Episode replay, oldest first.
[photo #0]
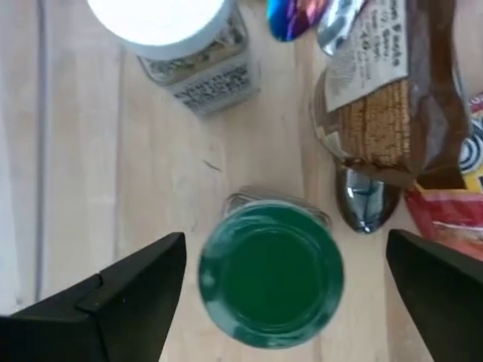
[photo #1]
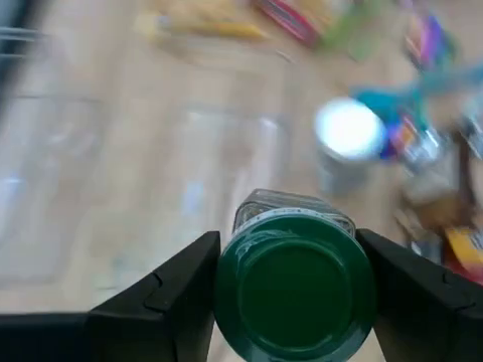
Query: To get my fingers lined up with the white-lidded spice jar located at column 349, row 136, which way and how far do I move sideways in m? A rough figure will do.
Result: 0.06 to the right
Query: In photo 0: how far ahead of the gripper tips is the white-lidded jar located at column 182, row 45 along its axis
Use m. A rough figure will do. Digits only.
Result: 0.01
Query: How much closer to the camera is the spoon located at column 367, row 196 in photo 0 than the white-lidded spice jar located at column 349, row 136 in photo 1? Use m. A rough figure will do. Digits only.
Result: 0.06
